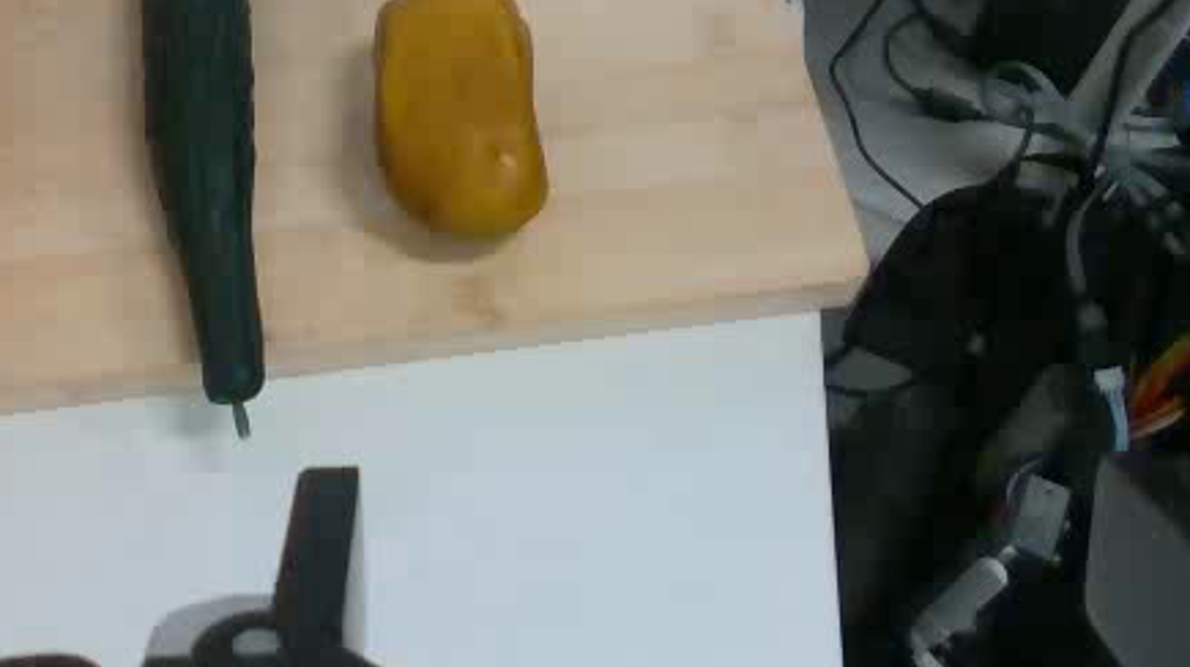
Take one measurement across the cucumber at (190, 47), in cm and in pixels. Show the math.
Actual size ≈ 3.6 cm
Edges: (143, 51), (249, 44)
Size in the image = sqrt((249 - 143)^2 + (51 - 44)^2) = 106 px
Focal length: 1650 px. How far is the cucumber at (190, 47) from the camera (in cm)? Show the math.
Distance from the camera = focal length * actual size / size in the image = 1650 * 3.6 / 106 = 56.0 cm
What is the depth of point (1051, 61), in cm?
131.8
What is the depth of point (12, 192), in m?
0.55
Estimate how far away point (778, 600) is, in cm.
50.9
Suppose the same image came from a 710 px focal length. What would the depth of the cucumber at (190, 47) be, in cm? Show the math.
Distance from the camera = focal length * actual size / size in the image = 710 * 3.6 / 106 = 24.1 cm
